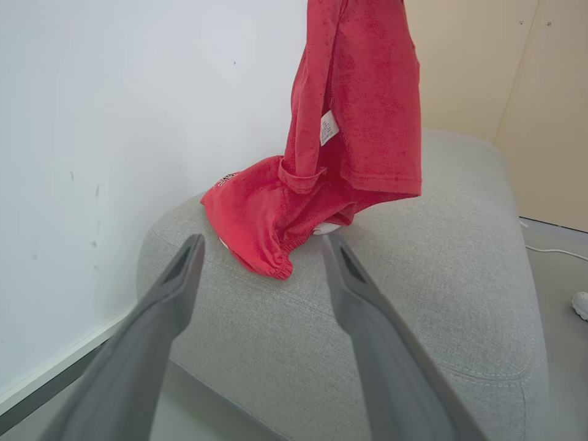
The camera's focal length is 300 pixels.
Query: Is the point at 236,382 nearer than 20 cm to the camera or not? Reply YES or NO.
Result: NO
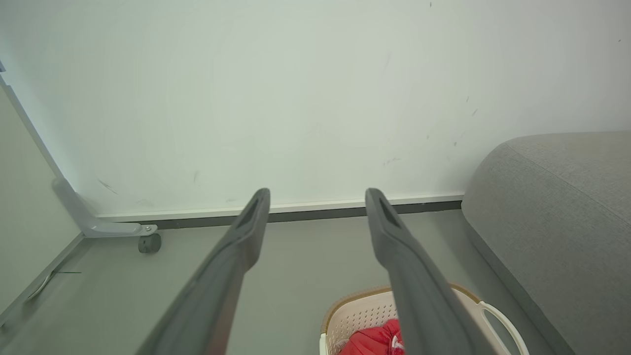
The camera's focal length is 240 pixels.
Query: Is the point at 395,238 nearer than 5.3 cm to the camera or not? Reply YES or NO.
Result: NO
